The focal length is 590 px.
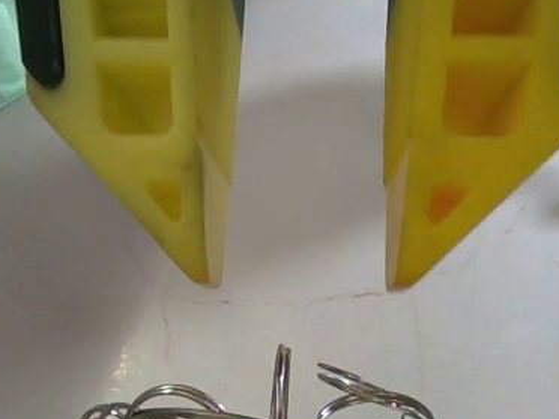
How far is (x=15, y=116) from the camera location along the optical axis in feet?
1.486

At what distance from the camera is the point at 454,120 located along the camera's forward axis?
0.089m

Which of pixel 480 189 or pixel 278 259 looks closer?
pixel 480 189

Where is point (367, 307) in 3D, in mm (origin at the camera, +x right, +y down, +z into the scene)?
(46, 51, 307)

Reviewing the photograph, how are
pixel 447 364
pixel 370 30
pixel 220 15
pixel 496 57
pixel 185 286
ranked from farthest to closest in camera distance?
pixel 370 30, pixel 185 286, pixel 447 364, pixel 220 15, pixel 496 57

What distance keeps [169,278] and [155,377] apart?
0.060 meters

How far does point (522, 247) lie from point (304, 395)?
0.140 m

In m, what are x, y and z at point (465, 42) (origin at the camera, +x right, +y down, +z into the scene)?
(0.024, -0.021, 0.078)

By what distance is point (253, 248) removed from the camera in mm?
342

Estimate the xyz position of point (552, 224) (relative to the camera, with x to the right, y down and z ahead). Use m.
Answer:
(0.147, 0.008, 0.321)

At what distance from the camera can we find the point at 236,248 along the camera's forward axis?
343 mm

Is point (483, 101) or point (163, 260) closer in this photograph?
point (483, 101)

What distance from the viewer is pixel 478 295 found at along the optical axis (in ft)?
0.989

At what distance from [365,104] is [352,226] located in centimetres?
10.1

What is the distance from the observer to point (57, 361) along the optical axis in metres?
0.314

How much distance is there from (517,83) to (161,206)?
0.052 meters

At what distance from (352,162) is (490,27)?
28.7 cm

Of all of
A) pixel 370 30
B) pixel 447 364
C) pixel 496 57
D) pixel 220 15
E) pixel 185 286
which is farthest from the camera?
pixel 370 30

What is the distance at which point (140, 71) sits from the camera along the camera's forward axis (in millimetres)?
82

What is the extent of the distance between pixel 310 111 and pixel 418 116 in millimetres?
329

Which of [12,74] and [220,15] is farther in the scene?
[12,74]

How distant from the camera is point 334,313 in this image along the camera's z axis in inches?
12.11

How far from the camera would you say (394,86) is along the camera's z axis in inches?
4.17
